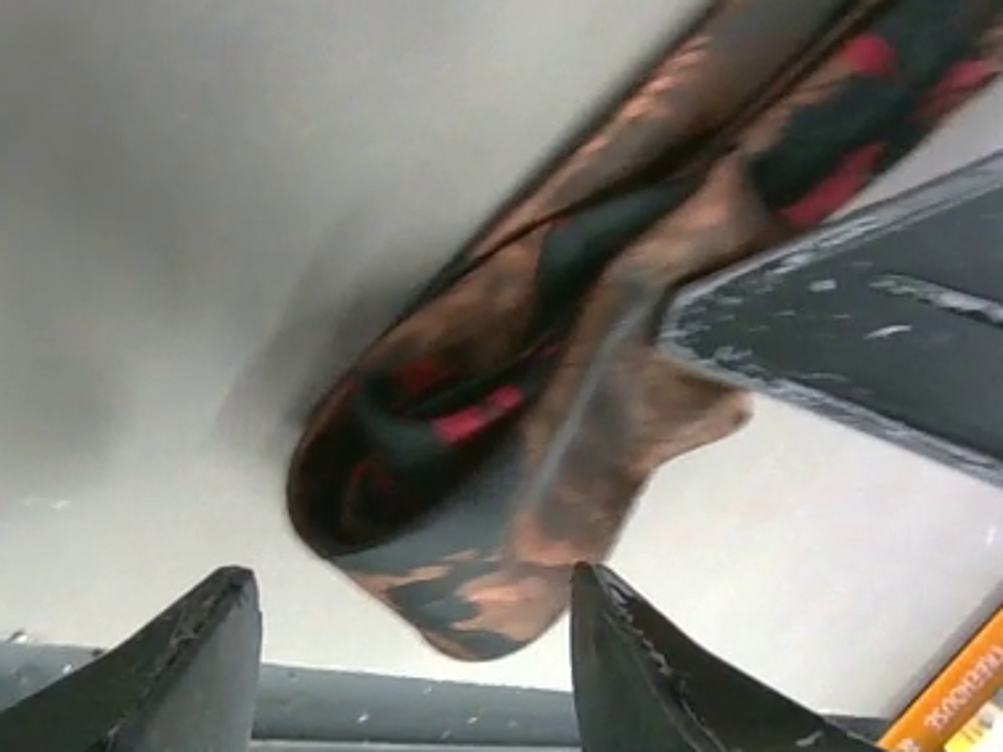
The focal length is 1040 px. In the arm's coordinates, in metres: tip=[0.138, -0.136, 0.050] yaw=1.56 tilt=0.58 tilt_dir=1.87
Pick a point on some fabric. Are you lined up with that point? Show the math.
Fabric: at (480, 456)
Where the gripper would land: (336, 490)
Error right in the image ~ 0.021 m
Error up in the image ~ 0.004 m
Image right, in the arm's axes = (cos(yaw), sin(yaw)) = (cos(1.56), sin(1.56)) = (0.011, 1.000)
Image up, in the arm's axes = (-sin(yaw), cos(yaw)) = (-1.000, 0.011)
Move = error right * image right + error up * image up = 0.021 * (0.011, 1.000) + 0.004 * (-1.000, 0.011) = (-0.004, 0.021) m
Goal = tip + move = (0.138, -0.136) + (-0.004, 0.021) = (0.134, -0.115) m
Distance to move = sqrt((-0.004)**2 + 0.021**2) = 0.021 m
Lined up (within 0.02 m)? 0.021 >= 0.02, so no
